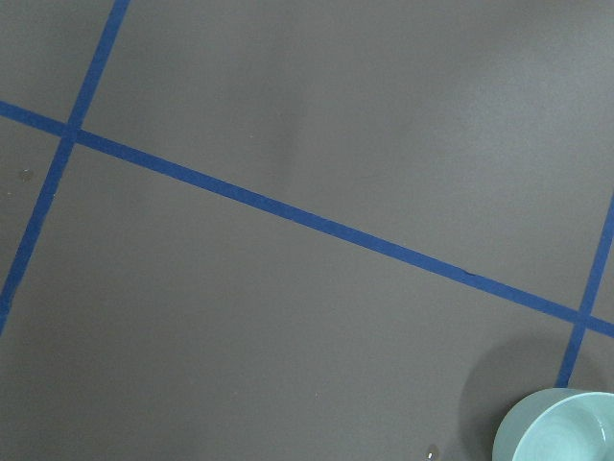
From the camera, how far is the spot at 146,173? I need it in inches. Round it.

It's roughly 13 inches from the lens.

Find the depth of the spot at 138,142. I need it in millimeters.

I'd say 320 millimeters.

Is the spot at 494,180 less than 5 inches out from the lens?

no

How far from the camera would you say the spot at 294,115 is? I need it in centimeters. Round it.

Around 33 centimeters.

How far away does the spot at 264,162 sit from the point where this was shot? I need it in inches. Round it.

Its depth is about 13 inches.

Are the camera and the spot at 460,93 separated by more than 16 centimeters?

yes

